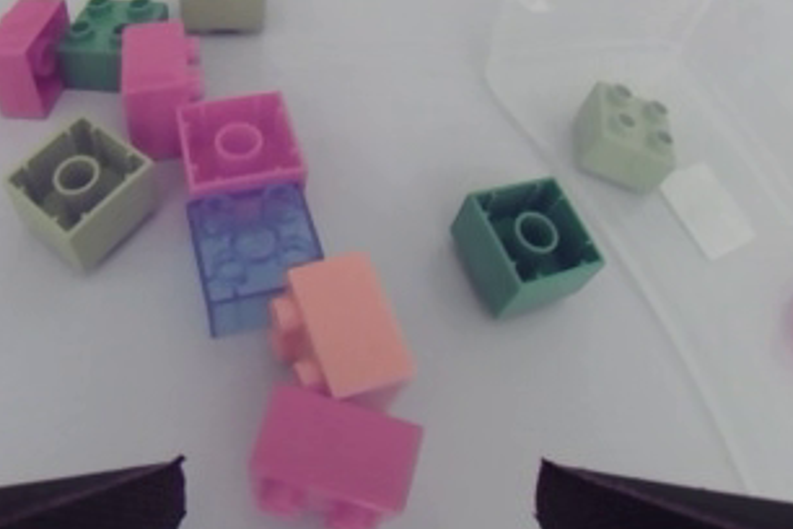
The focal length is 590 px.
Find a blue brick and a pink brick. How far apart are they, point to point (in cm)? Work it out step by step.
Blue brick: at (250, 226), depth ≈ 14.5 cm
Pink brick: at (335, 449), depth ≈ 11.3 cm
Gap across the image ≈ 5.4 cm
Depth gap = 14.5 - 11.3 = 3.2 cm
Distance = sqrt(gap across the image^2 + depth gap^2) = sqrt(5.4^2 + 3.2^2) = 6.3 cm
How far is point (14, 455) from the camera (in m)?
0.13
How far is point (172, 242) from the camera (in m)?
0.16
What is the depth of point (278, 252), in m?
0.14
